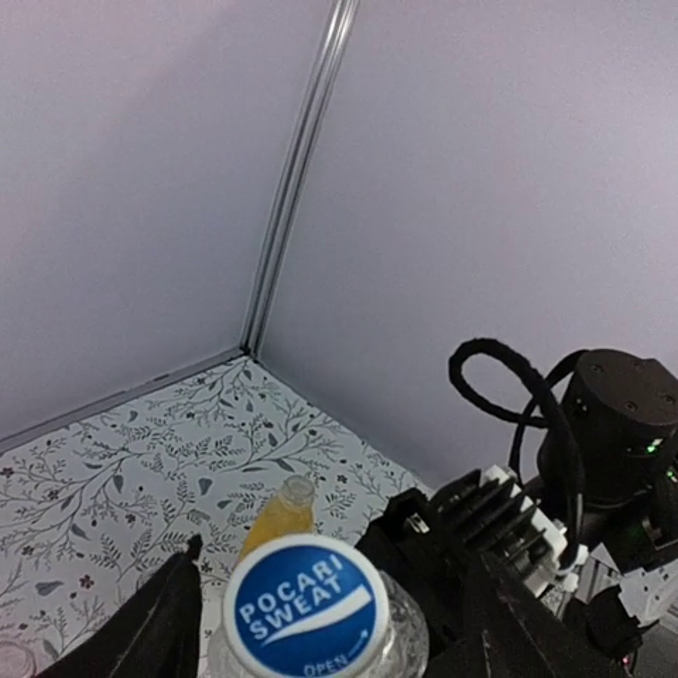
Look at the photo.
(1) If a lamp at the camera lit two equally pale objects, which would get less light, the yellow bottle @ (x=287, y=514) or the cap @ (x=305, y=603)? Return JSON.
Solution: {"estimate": "the yellow bottle"}
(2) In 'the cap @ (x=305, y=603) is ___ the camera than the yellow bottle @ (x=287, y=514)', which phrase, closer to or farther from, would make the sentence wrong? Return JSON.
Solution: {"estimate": "farther from"}
